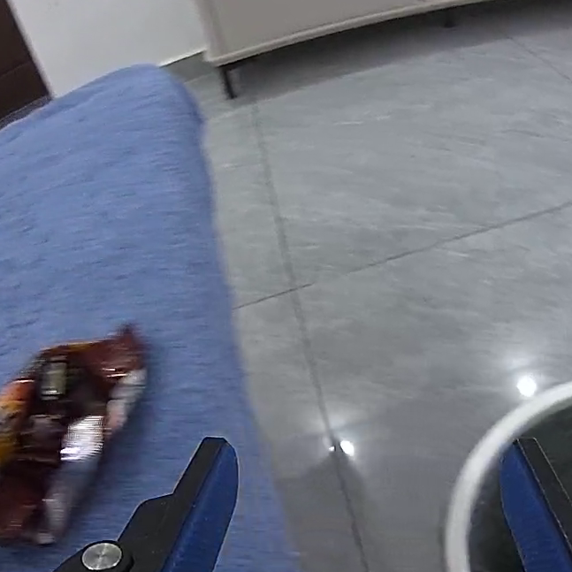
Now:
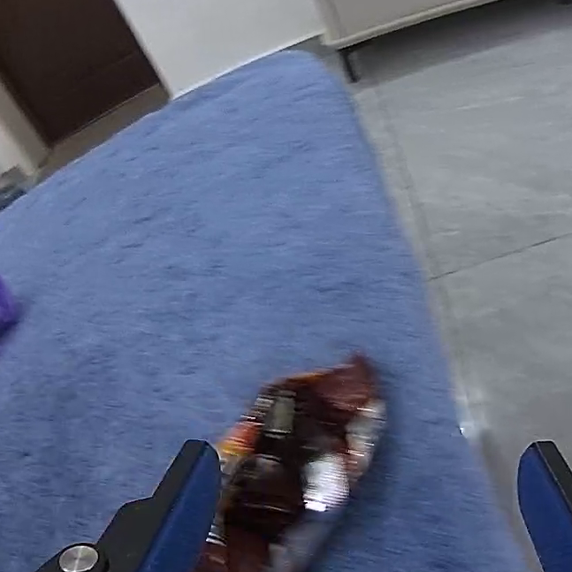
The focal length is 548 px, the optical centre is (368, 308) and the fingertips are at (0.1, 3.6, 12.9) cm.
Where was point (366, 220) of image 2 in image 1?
[167, 217]
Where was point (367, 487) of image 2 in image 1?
[125, 447]
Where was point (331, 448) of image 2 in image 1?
[96, 410]
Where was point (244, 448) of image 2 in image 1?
[11, 404]
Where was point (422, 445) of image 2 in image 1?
[176, 411]
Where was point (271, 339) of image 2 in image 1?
[72, 322]
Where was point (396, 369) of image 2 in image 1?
[162, 344]
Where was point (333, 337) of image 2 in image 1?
[120, 319]
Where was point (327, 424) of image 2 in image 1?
[96, 390]
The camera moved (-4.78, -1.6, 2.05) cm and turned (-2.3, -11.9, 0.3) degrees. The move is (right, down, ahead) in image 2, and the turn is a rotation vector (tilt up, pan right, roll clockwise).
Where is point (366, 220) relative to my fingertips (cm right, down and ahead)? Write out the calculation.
In image 1: (167, 217)
Lens distortion: too large to triangulate
Estimated depth ≈ 27.2 cm
Right of the camera = (x − centre x) × depth ÷ focal length = (366 − 368) × 27.2 ÷ 548 = -0.1 cm
Down from the camera = (y − centre y) × depth ÷ focal length = (220 − 308) × 27.2 ÷ 548 = -4.4 cm
Offset = (right, down, depth) − fingertips = (-0.1, -4.4, 27.2) − (0.1, 3.6, 12.9) = (-0.2, -8.0, 14.3) cm
Would closing now pinch that exact spot? no
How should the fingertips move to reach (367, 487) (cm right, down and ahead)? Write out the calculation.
In image 1: (125, 447)
Lens distortion: too large to triangulate
Estimated depth ≈ 17.7 cm
Right of the camera ≈ 0.0 cm
Down from the camera ≈ 6.0 cm
Offset = (right, down, depth) − fingertips = (0.0, 6.0, 17.7) − (0.1, 3.6, 12.9) = (-0.1, 2.4, 4.8) cm
Would closing now pinch that exact spot? no
